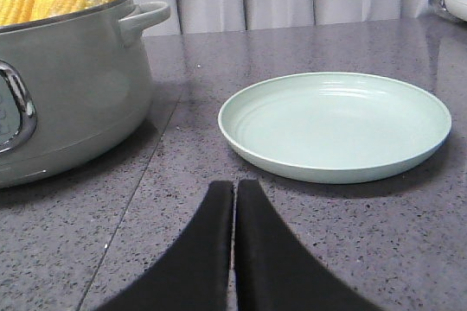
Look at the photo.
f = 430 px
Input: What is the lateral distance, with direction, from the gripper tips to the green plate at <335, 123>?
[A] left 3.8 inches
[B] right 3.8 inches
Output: [B] right 3.8 inches
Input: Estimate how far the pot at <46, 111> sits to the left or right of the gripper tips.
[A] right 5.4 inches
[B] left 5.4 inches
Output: [B] left 5.4 inches
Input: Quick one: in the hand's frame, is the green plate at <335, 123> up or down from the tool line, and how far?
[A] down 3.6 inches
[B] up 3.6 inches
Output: [A] down 3.6 inches
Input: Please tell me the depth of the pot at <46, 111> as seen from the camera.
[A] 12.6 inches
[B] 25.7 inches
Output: [A] 12.6 inches
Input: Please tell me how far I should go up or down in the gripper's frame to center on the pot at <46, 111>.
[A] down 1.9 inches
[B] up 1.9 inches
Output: [A] down 1.9 inches
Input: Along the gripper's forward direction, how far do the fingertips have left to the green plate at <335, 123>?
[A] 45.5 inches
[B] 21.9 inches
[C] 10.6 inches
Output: [C] 10.6 inches
